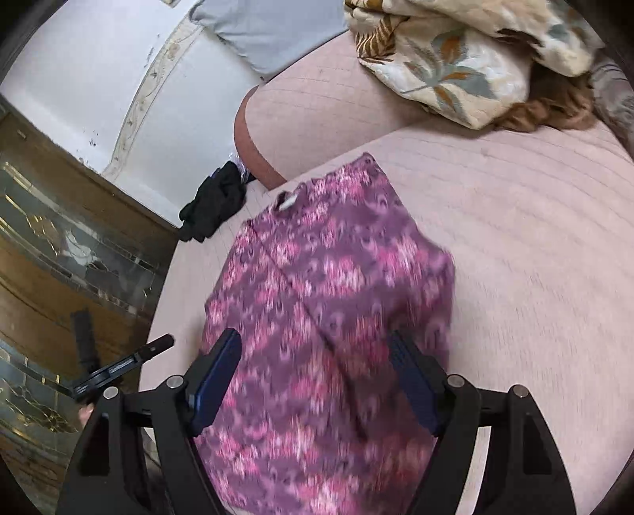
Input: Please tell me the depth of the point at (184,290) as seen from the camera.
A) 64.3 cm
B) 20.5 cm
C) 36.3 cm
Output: A
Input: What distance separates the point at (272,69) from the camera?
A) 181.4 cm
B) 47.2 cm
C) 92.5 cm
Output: B
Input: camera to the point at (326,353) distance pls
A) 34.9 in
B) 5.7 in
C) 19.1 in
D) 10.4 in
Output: D
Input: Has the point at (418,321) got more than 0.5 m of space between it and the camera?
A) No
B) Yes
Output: A
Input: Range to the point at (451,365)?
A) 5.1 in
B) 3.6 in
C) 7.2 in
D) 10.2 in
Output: C
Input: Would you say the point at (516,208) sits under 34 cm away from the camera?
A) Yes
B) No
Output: A
